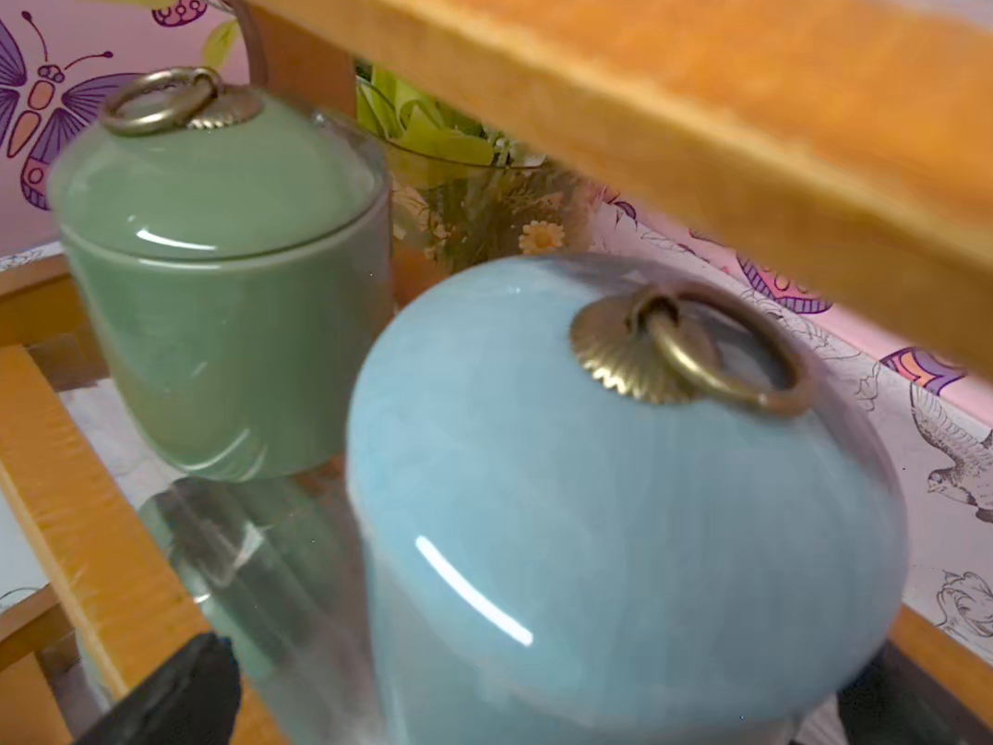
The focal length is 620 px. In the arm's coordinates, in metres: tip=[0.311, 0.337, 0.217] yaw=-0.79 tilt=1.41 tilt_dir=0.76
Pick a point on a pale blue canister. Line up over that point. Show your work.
Pale blue canister: at (618, 536)
Spot straight below the gripper: (535, 669)
Gap right in the image ≈ 0.005 m
Gap up in the image ≈ -0.005 m (measured parallel to the ground, though from here the point appears above the landing spot)
Image right, in the arm's axes = (cos(yaw), sin(yaw)) = (cos(-0.79), sin(-0.79)) = (0.704, -0.710)
Image up, in the arm's axes = (-sin(yaw), cos(yaw)) = (0.710, 0.704)
Move = gap right * image right + gap up * image up = 0.005 * (0.704, -0.710) + (-0.005) * (0.710, 0.704) = (0.000, -0.007) m
Target = tip + move = (0.311, 0.337) + (0.000, -0.007) = (0.311, 0.330) m
Distance to move = sqrt(0.000^2 + (-0.007)^2) = 0.007 m
Lined up already (within 0.02 m)? 0.007 < 0.02, so yes
